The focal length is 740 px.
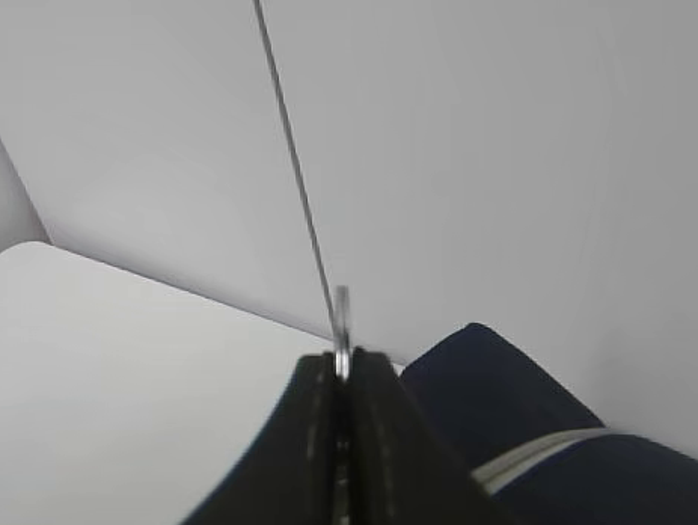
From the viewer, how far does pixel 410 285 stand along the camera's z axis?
1.630 ft

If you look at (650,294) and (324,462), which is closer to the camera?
(324,462)

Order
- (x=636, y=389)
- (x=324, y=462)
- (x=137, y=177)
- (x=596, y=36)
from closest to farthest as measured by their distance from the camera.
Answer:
(x=324, y=462), (x=596, y=36), (x=636, y=389), (x=137, y=177)

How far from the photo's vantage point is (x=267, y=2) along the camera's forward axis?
0.424 m

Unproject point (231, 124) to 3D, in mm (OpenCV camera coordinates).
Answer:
(-82, -96, 512)

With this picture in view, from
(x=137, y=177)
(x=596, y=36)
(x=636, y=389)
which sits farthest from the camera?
(x=137, y=177)

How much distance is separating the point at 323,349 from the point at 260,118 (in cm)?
19.2

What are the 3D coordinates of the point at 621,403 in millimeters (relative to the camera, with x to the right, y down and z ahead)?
(162, 84, 443)

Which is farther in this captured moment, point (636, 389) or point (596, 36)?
point (636, 389)

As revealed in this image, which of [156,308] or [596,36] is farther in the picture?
[156,308]

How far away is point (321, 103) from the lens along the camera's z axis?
1.459 feet

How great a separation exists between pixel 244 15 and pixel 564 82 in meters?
0.201

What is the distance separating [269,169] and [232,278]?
15.1cm

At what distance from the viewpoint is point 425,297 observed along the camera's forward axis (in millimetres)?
494

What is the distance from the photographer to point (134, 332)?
0.645 meters

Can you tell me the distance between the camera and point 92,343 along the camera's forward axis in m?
0.644

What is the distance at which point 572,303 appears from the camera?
41.9 cm

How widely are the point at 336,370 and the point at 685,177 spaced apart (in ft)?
0.913

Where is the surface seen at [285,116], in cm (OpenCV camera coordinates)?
(-4.1, -9.4, 47.3)

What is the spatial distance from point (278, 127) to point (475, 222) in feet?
0.483

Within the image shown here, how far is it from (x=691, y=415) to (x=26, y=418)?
18.66 inches

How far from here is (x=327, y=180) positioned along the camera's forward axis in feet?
1.587

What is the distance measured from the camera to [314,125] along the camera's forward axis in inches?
18.14
